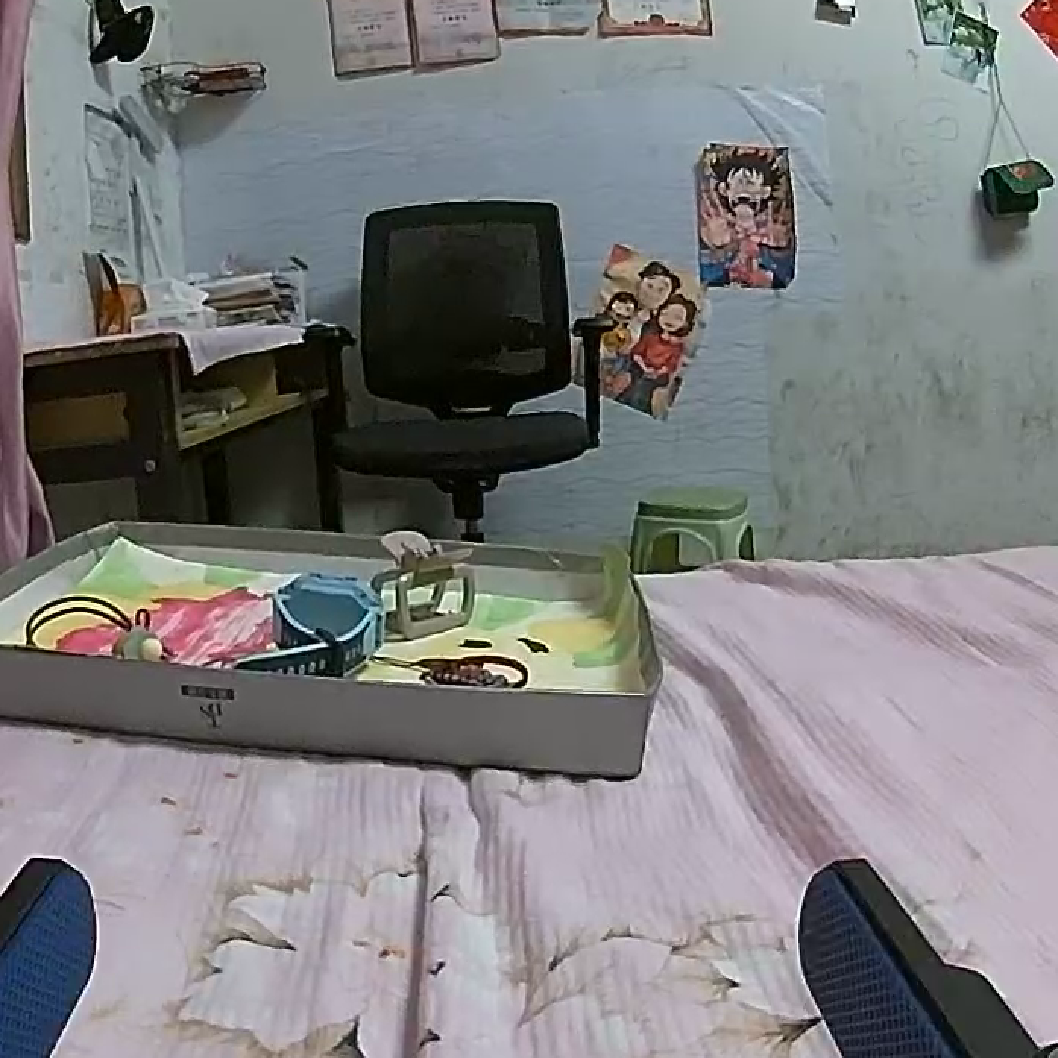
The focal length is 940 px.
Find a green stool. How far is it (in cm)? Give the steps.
Location: (699, 524)
Edges: (630, 536), (750, 523)
Size in pixels = √((750 − 630)² + (536 − 523)²) = 121 px
Physical size ≈ 27.2 cm
Distance from the camera = focal length × physical size / size in pixels = 940 × 27.2 / 121 = 211.3 cm
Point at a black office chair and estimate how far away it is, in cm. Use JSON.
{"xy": [463, 349], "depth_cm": 197.9}
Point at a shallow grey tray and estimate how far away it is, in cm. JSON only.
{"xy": [281, 714], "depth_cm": 37.1}
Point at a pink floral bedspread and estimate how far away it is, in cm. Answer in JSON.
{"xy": [585, 1032], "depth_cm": 21.2}
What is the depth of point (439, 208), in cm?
195.9
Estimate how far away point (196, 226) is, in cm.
212.7
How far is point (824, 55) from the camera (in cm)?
187.7
